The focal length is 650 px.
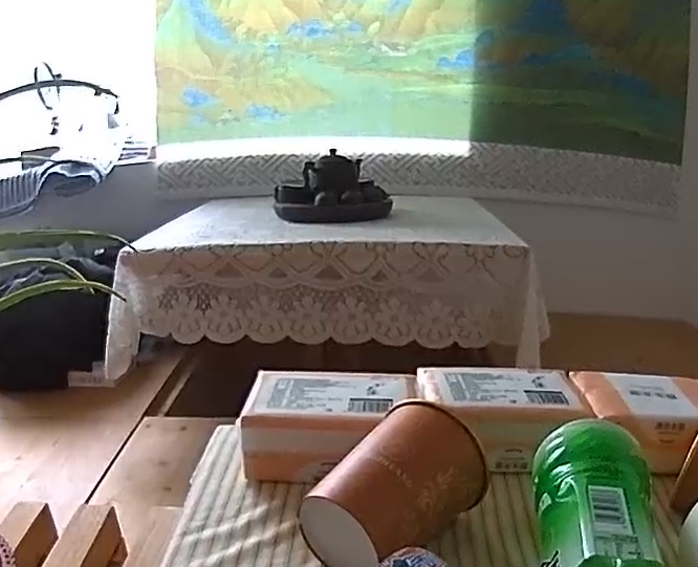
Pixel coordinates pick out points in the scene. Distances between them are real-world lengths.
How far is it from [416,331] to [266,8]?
104.5 cm

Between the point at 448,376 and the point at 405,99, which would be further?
the point at 405,99

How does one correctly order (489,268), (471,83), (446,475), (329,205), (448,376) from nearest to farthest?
(446,475) → (448,376) → (489,268) → (329,205) → (471,83)

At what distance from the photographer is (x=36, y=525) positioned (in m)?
0.383

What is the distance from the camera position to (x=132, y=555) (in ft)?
1.142

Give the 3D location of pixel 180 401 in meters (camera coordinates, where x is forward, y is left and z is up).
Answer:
(1.327, 0.360, -0.242)

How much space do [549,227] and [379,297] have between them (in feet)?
2.808

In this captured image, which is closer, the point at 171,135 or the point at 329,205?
the point at 329,205

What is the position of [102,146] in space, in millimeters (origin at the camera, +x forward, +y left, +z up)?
(1771, 711, 430)

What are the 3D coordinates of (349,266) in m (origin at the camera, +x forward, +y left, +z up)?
(1.083, -0.001, 0.028)

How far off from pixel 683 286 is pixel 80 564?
1.860 metres

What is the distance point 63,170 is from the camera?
65.96 inches

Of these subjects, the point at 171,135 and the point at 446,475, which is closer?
the point at 446,475

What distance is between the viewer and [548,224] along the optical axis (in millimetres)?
1753

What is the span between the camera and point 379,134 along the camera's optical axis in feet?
5.616

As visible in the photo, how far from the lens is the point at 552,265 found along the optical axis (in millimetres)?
1782

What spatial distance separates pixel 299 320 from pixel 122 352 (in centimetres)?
32.2

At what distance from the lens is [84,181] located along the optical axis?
168.9 cm

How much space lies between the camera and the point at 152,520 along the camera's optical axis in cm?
38.6

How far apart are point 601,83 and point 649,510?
1.632 m

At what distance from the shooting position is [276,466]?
38.3 cm

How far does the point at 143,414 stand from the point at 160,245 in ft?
1.077

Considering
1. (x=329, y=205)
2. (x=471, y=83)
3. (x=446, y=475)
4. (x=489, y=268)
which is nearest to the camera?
(x=446, y=475)
